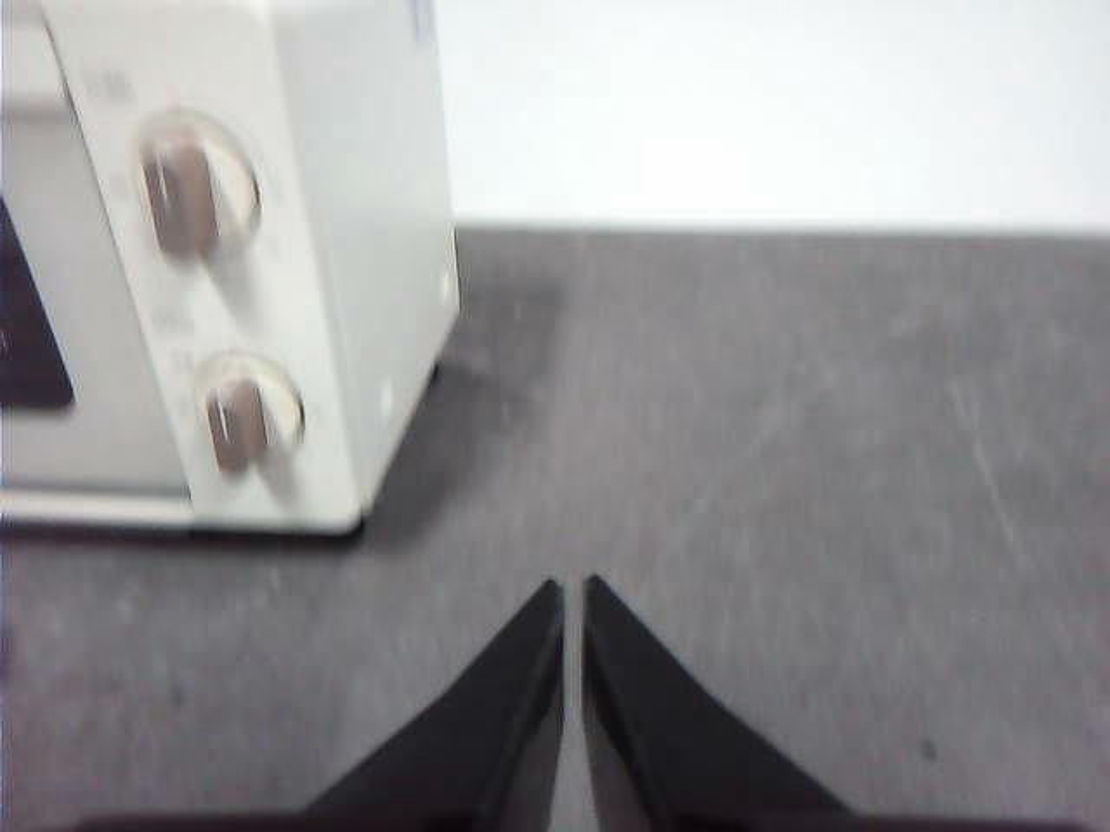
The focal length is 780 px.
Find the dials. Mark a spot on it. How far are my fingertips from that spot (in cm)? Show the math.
Where the fingertips would meet: at (575, 601), depth ≈ 12.3 cm
Dials: at (198, 182), depth ≈ 22.3 cm
Ahead = object depth - fingertip depth = 22.3 - 12.3 = 10.0 cm
Right of the fingertips ≈ -10.6 cm
Down from the fingertips ≈ -9.5 cm
Distance = √(ahead² + right² + down²) = √(10.0² + (-10.6)² + (-9.5)²) = 17.4 cm
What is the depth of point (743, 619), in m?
0.294
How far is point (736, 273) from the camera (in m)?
0.610
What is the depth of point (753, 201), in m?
0.662
